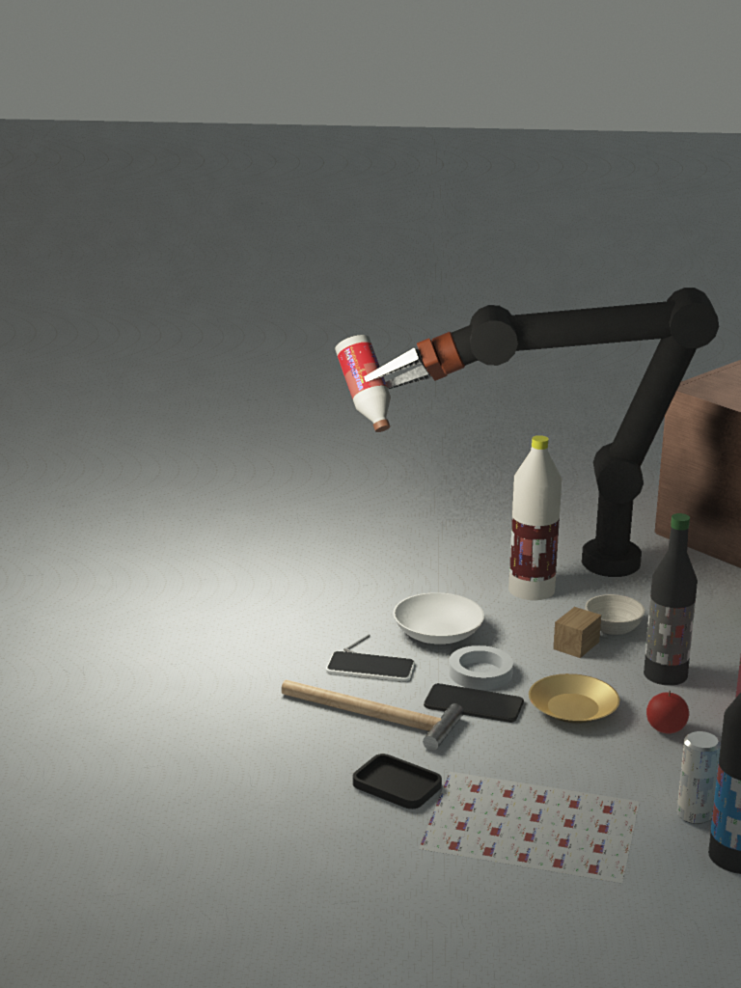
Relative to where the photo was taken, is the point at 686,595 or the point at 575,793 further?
the point at 686,595

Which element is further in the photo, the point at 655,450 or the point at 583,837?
the point at 655,450

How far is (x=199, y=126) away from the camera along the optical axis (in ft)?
22.948

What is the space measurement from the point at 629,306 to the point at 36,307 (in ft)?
7.201

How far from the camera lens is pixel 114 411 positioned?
403.2 centimetres

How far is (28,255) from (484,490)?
2198mm

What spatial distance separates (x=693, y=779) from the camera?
8.154 feet

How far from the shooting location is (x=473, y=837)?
248.0cm

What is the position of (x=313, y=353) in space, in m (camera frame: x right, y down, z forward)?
(-0.151, -0.369, 4.429)

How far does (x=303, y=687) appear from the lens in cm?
282.1

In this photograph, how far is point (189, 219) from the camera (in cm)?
564.7

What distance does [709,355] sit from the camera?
445.2cm

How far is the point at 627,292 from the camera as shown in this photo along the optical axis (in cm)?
495.2

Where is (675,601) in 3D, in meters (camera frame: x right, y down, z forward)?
(0.512, 0.180, 2.822)

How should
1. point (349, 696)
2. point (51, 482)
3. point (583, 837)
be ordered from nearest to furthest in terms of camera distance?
point (583, 837), point (349, 696), point (51, 482)

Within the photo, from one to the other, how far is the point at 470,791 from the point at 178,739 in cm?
48.4

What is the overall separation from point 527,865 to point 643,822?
0.213m
